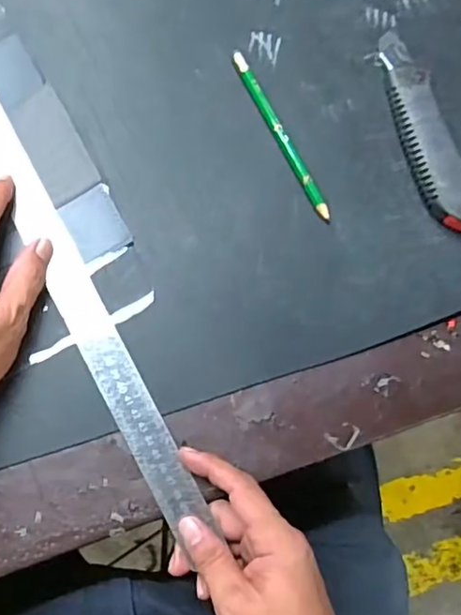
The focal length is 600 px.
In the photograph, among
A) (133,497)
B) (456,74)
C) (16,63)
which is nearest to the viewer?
(133,497)

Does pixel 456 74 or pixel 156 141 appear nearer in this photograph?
pixel 156 141

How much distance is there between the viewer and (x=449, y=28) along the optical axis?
0.486 metres

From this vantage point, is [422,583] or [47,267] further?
[422,583]

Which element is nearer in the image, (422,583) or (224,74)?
(224,74)

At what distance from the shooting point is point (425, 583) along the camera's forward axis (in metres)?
1.138

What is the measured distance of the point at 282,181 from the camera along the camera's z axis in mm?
438

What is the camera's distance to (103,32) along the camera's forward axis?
1.469 ft

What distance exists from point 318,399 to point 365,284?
0.284ft

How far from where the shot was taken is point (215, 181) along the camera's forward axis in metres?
0.433

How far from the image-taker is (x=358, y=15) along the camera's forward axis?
479 mm

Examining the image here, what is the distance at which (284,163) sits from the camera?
0.439m

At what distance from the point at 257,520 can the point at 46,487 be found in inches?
5.44

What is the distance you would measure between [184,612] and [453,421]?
3.117 ft

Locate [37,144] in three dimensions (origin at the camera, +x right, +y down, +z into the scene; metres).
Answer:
(-0.135, -0.112, 0.420)

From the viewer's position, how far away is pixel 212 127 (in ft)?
1.451

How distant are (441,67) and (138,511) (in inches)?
15.25

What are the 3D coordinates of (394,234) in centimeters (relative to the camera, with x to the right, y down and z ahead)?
(11.3, -4.9, 43.6)

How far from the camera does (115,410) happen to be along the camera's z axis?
385 mm

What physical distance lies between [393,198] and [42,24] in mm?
279

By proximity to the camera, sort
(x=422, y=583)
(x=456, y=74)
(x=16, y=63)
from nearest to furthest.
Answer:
(x=16, y=63)
(x=456, y=74)
(x=422, y=583)

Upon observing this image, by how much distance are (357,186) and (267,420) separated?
0.177 m

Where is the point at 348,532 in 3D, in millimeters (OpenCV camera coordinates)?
(103, 197, 514)
